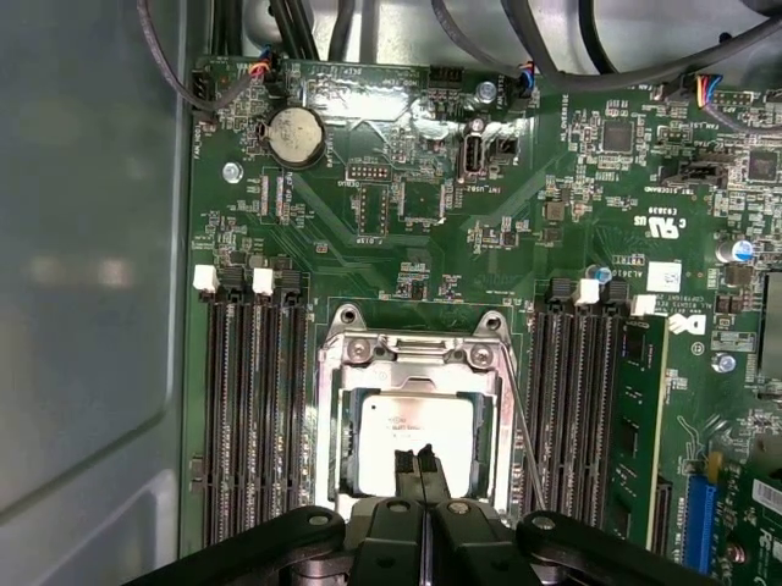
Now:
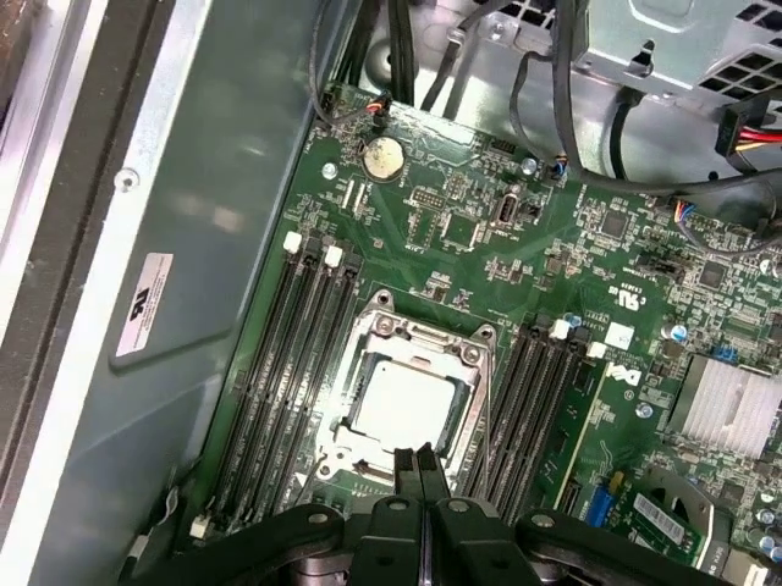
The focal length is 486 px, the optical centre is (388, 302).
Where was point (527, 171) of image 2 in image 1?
[486, 100]
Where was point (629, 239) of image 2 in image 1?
[643, 149]
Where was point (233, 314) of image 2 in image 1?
[158, 392]
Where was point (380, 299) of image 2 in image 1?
[345, 317]
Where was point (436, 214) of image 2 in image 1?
[385, 188]
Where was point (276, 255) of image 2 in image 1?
[195, 300]
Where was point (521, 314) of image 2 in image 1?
[530, 285]
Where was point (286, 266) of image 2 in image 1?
[212, 311]
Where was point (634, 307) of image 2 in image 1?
[673, 234]
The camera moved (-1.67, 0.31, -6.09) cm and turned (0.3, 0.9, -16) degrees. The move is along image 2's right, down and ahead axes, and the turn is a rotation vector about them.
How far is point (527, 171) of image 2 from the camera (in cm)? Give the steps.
In image 1: (486, 100)
Lens distortion: small
Without the rotation = (486, 100) rotated by (-0.3, -0.9, 16) degrees = (529, 137)
Disparity in y = 137 - 171 = -34 px
Pixels from centre = 137 - 302 = -165 px
Depth = (focal length × move down - pixels from centre × move ahead) / disparity = (486 × 0.31 - (-165) × (-6.09)) / (-34) = (150.66 - 1004.85) / (-34) = -854.19 / (-34) = 25.1 cm
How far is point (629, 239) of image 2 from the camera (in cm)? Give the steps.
In image 1: (643, 149)
Lens distortion: small
Without the rotation = (643, 149) rotated by (-0.3, -0.9, 16) degrees = (665, 227)
Disparity in x = 665 - 629 = 36 px
Pixels from centre = 665 - 388 = 277 px
Depth = (focal length × move right - pixels from centre × move ahead) / disparity = (486 × (-1.67) - 277 × (-6.09)) / 36 = (-811.62 - (-1686.93)) / 36 = 875.31 / 36 = 24.3 cm
